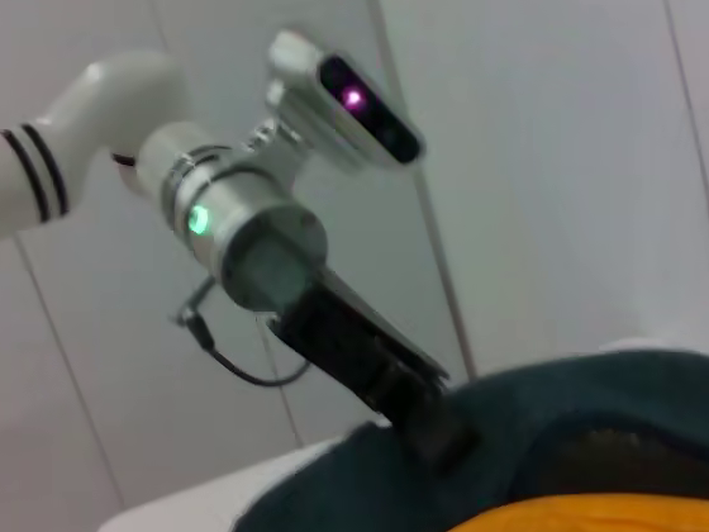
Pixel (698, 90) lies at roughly 58.8cm from the camera.
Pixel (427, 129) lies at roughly 118.1cm from the camera.
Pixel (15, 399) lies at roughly 141.8cm from the camera.
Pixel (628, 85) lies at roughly 66.2cm from the camera.
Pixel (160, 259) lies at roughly 137.1cm from the camera.
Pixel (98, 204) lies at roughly 133.3cm from the camera.
